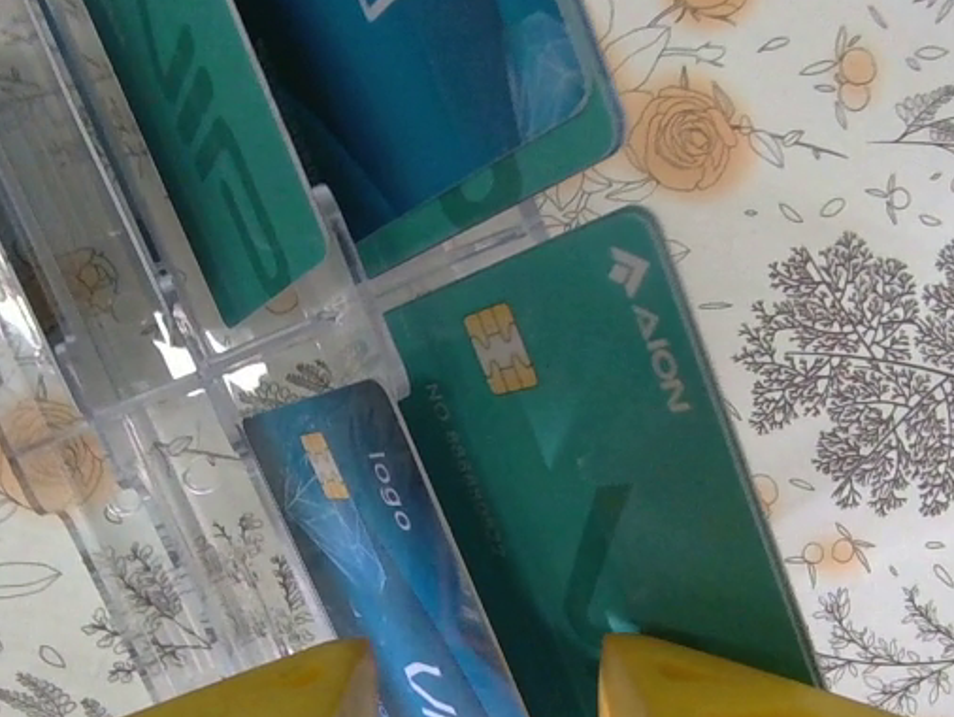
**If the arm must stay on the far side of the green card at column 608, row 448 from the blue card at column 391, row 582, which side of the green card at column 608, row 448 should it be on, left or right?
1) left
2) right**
2

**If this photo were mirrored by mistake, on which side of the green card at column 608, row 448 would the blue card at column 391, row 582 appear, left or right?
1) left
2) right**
2

